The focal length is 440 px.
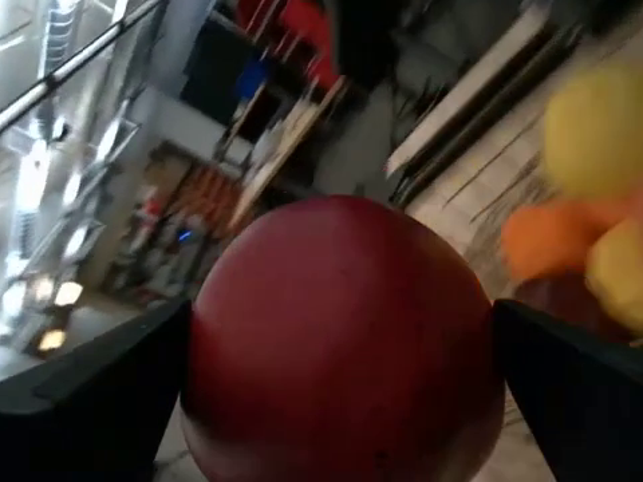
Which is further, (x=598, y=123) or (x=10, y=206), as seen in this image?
(x=10, y=206)

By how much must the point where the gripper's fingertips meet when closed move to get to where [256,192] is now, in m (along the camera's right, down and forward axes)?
(-0.405, -0.317, 2.534)

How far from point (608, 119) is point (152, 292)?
4213 millimetres

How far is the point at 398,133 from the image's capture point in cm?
296.9

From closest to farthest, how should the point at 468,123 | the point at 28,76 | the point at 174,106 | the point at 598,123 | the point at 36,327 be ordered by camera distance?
the point at 598,123
the point at 468,123
the point at 28,76
the point at 36,327
the point at 174,106

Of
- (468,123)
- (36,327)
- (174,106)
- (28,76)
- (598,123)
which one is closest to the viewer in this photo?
(598,123)

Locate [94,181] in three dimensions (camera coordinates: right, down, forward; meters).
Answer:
(-2.514, -0.659, 4.723)

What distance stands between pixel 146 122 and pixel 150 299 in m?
2.103

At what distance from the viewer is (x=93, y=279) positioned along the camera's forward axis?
177.36 inches

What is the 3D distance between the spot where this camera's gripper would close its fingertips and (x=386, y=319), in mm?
30

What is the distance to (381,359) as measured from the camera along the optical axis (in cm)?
7.9

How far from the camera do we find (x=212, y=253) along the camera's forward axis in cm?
422.4

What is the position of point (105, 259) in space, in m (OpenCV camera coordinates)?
(-2.327, 0.195, 4.587)

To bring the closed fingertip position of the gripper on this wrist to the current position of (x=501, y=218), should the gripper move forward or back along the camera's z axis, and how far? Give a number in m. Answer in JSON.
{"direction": "forward", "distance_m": 0.349}

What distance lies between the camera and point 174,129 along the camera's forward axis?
16.118ft

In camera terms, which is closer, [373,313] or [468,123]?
[373,313]

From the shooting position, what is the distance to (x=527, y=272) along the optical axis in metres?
0.307

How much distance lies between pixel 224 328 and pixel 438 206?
0.540 m

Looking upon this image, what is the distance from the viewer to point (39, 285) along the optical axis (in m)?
4.481

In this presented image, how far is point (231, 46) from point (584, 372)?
4718mm

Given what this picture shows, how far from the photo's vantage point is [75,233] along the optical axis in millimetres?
4649

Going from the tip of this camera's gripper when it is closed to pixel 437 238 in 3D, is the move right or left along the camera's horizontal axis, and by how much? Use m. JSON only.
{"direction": "right", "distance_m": 0.019}

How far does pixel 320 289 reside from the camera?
3.22 inches

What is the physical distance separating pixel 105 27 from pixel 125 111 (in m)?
0.926

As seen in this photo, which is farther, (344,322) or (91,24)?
(91,24)

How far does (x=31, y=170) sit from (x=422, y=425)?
4845 mm

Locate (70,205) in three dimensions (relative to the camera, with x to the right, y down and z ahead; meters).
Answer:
(-2.747, -0.388, 4.651)
